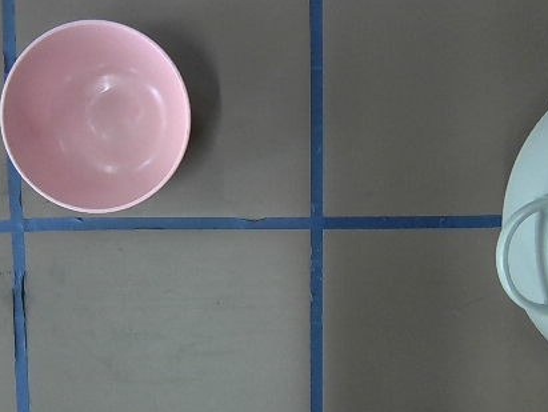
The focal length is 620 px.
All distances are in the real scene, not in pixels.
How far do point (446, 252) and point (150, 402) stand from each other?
0.27 meters

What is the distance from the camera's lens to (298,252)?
1.610 ft

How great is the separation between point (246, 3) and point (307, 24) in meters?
0.05

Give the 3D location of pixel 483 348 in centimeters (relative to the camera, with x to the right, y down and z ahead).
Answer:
(16.7, 11.4, 48.7)

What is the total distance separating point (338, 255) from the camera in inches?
19.26

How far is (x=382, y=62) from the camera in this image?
18.81 inches

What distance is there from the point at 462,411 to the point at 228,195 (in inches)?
10.07

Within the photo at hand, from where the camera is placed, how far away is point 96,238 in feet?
1.64

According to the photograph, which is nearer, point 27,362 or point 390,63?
point 390,63

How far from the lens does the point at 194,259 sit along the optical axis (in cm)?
49.5

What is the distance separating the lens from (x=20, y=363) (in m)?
0.51

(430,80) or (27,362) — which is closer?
(430,80)

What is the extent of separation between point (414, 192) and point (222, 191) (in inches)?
5.97

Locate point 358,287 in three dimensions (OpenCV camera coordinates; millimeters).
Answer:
(67, 65, 490)

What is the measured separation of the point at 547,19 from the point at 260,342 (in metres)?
0.34

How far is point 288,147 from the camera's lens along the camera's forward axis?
0.49 metres

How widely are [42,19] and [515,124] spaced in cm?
37.9

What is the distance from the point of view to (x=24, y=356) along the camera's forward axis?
0.51 m

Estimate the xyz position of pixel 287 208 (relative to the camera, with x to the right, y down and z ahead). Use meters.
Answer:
(0.011, 0.002, 0.489)

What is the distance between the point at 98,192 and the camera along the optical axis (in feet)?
1.52

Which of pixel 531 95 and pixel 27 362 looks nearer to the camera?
pixel 531 95
